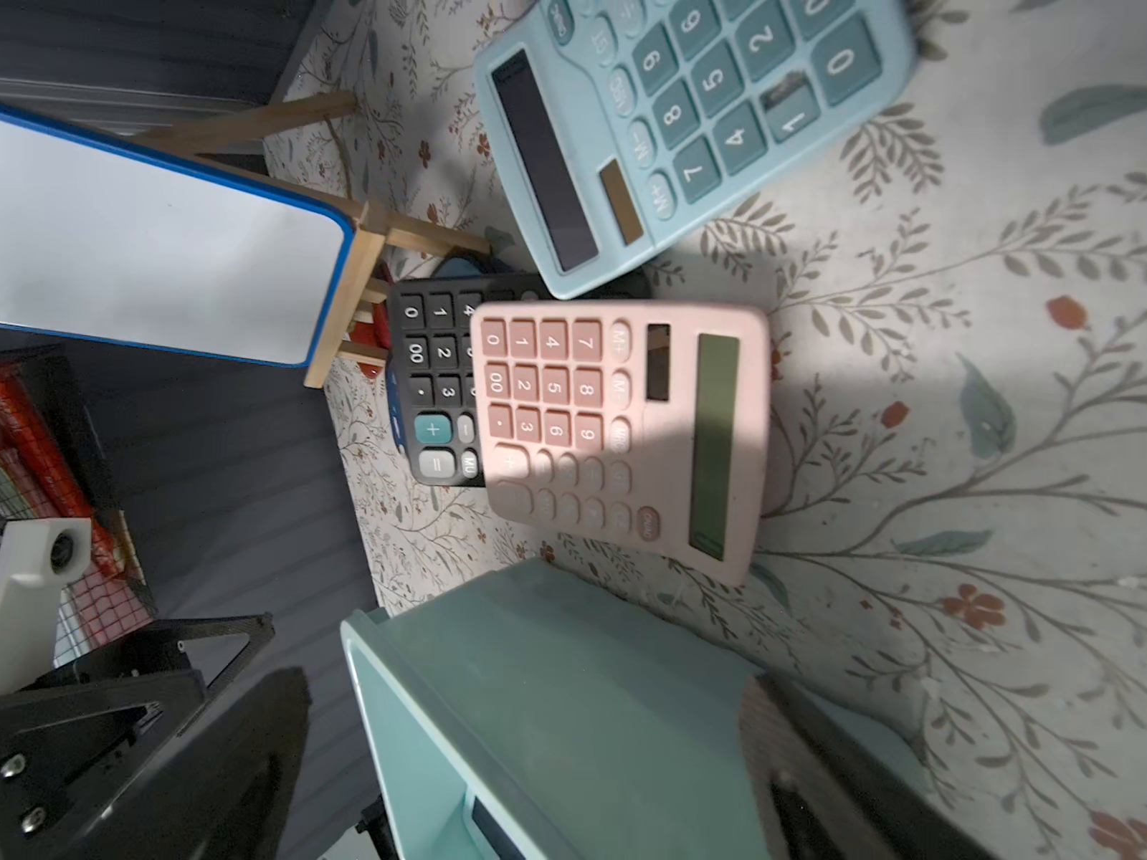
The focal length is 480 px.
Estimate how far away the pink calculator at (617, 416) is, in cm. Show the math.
Physical span ≈ 11.9 cm
Edge pixels: (612, 543), (622, 301)
Span in the image = √((622 - 612)² + (543 - 301)²) = 242 px
Distance from the camera = focal length × physical span / span in the image = 480 × 11.9 / 242 = 23.6 cm
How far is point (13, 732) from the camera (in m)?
0.188
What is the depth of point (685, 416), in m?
0.217
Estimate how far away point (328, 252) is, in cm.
28.9
